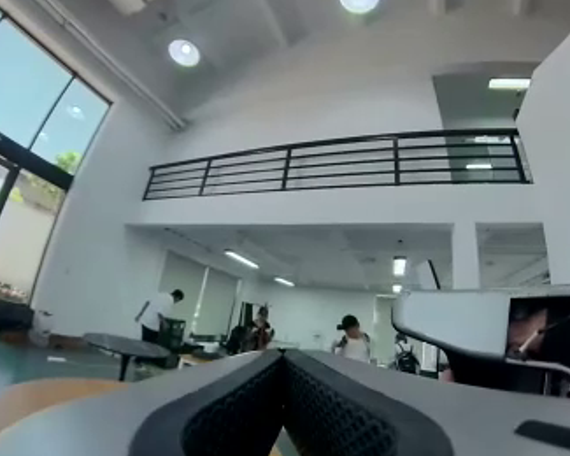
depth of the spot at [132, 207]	456 cm
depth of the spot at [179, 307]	578 cm
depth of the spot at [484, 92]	394 cm
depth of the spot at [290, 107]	411 cm
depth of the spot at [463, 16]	317 cm
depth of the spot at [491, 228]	234 cm
